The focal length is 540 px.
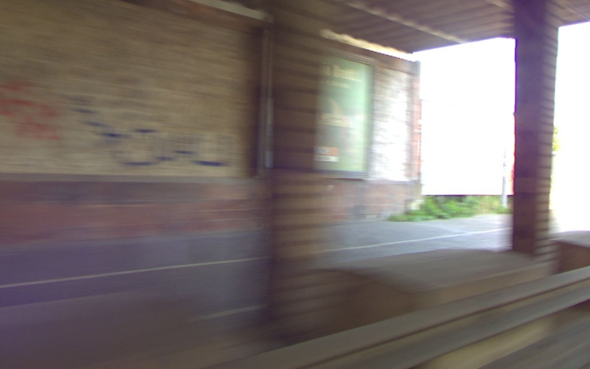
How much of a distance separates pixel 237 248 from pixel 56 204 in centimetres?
287

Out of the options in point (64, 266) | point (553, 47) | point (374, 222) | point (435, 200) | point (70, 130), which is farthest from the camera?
point (435, 200)

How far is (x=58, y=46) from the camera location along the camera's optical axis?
8158 mm

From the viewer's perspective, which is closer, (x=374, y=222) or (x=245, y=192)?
(x=245, y=192)

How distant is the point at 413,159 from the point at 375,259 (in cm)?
752

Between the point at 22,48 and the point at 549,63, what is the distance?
275 inches

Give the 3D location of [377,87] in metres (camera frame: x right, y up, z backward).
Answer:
(2.05, 2.36, -13.91)

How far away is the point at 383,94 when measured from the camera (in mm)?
14102

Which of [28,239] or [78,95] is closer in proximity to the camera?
[28,239]

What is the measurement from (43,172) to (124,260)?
2.23m

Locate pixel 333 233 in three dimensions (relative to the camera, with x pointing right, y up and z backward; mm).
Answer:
(732, -924, -10765)

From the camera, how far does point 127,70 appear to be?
8.99 metres

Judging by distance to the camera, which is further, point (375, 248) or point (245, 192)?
point (245, 192)

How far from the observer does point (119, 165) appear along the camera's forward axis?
899 cm

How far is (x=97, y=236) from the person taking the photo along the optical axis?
337 inches

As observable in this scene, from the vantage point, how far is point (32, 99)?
7903 millimetres

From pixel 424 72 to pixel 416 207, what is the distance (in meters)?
3.63

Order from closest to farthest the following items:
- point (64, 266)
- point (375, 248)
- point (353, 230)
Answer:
point (64, 266), point (375, 248), point (353, 230)

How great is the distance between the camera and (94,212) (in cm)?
852

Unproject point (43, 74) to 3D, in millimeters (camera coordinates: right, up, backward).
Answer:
(-3878, 1627, -8031)

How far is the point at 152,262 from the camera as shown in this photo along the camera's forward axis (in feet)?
22.7

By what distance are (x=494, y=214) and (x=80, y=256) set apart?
12.5 metres

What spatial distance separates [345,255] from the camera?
833 cm
